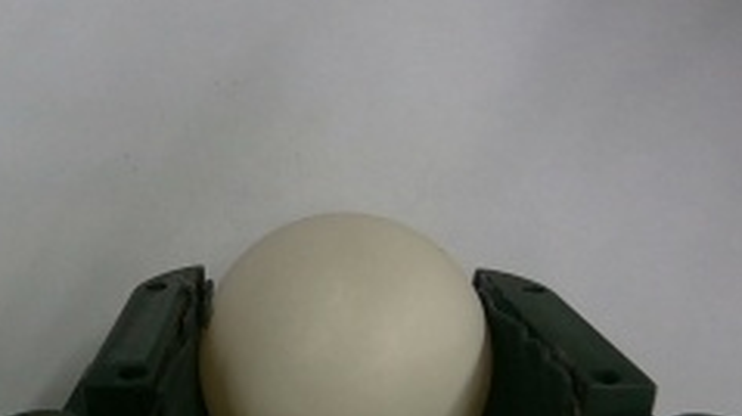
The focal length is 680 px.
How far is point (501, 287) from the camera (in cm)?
8.7
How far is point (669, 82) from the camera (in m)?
0.16
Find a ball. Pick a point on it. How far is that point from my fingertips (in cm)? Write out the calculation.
Where the fingertips would meet: pixel (334, 346), depth: about 11.4 cm
Ball: pixel (346, 346), depth: about 7.0 cm
Forward = object depth - fingertip depth = 7.0 - 11.4 = -4.4 cm
Right of the fingertips: about -0.2 cm
Down from the fingertips: about -0.3 cm
Total distance = sqrt(forward^2 + right^2 + down^2) = sqrt((-4.4)^2 + (-0.2)^2 + (-0.3)^2) = 4.4 cm
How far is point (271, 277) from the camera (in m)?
0.08
